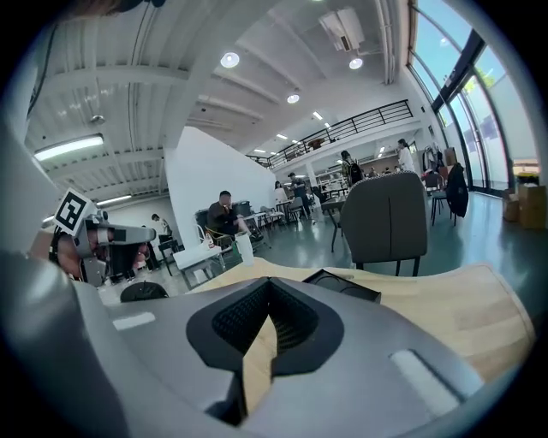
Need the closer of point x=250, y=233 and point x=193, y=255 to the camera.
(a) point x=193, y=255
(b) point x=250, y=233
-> (a)
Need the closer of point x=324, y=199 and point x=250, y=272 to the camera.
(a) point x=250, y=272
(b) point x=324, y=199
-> (a)
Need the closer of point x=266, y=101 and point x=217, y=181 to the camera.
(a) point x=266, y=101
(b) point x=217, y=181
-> (b)
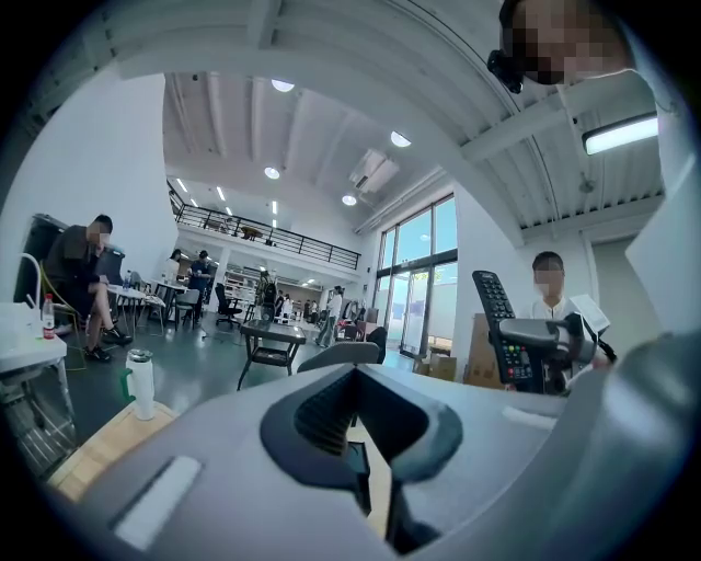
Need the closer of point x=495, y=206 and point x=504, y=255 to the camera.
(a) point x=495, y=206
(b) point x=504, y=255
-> (a)
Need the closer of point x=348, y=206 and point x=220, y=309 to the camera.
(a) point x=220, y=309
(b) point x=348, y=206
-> (a)
